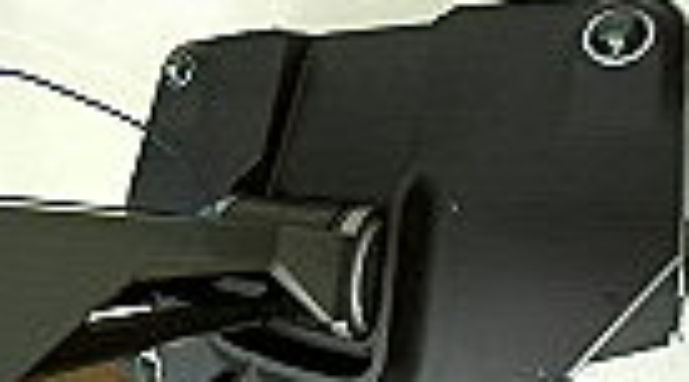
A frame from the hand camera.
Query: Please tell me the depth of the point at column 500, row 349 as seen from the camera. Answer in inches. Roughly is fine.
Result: About 16 inches from the camera.
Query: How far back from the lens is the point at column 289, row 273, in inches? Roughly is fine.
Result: 13 inches, roughly.
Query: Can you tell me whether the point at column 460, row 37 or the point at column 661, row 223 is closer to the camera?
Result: the point at column 661, row 223
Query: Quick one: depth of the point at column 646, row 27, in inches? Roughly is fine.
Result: The depth is 16 inches.
